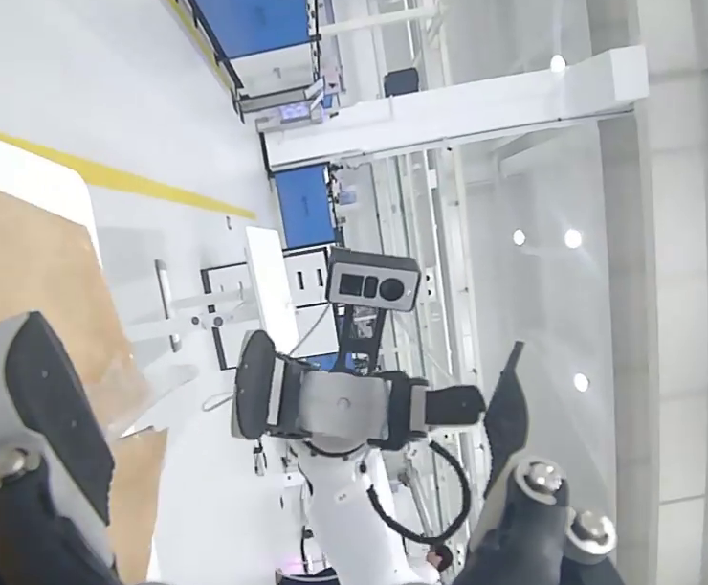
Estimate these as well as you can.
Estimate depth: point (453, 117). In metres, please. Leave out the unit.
5.38
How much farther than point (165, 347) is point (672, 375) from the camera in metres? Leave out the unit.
2.66
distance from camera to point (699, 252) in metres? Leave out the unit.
4.79
